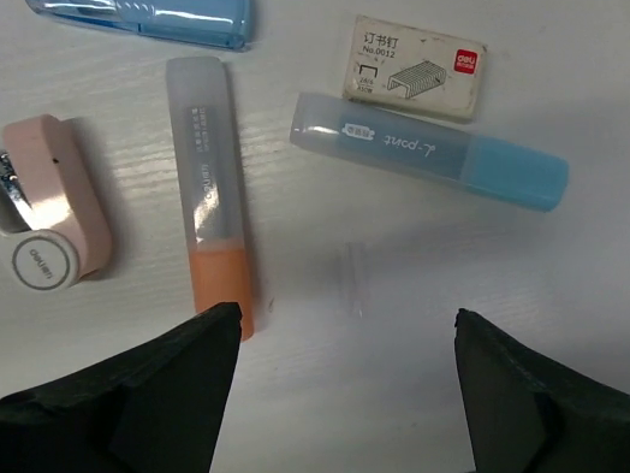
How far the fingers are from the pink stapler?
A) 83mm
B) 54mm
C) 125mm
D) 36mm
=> C
